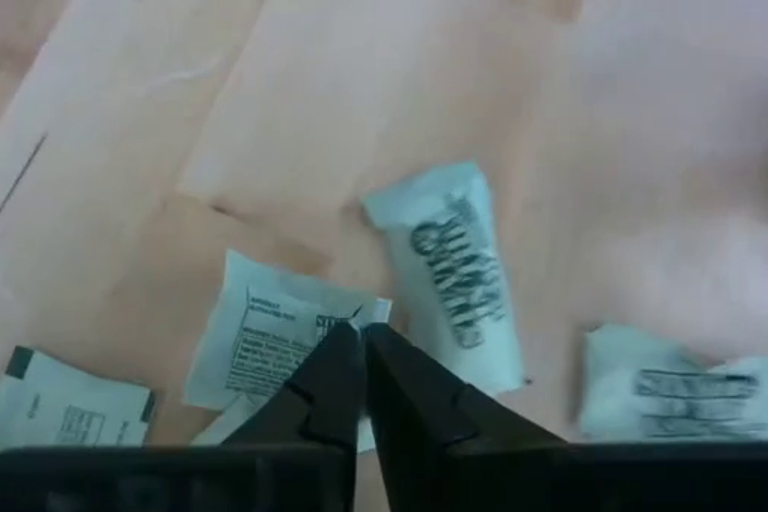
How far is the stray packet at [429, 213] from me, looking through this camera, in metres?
Around 0.123m.
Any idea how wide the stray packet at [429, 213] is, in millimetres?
About 27mm, judging by the image.
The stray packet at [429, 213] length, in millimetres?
Roughly 58mm.
